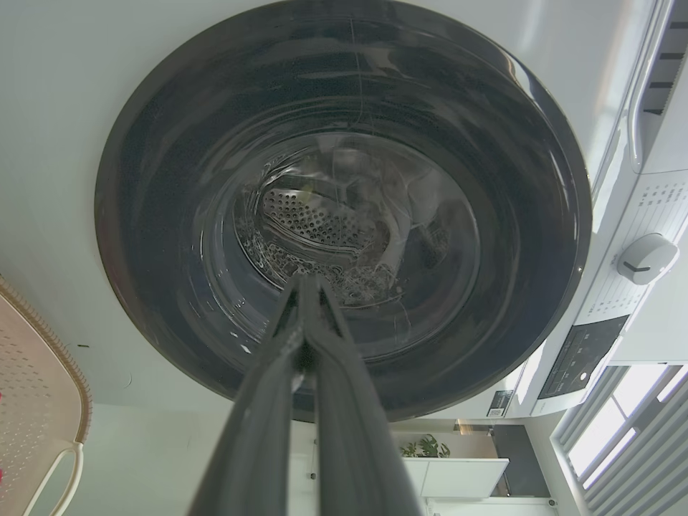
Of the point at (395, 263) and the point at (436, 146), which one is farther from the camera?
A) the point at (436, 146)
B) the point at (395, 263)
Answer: B)
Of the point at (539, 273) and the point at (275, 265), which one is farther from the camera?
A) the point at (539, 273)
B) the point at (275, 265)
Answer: B)
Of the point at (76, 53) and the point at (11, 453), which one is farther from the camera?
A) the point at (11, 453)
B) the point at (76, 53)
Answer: A)
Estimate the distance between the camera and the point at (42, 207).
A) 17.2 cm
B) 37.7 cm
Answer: B)
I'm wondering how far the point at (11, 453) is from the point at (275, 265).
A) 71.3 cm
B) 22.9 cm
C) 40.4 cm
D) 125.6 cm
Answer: C)
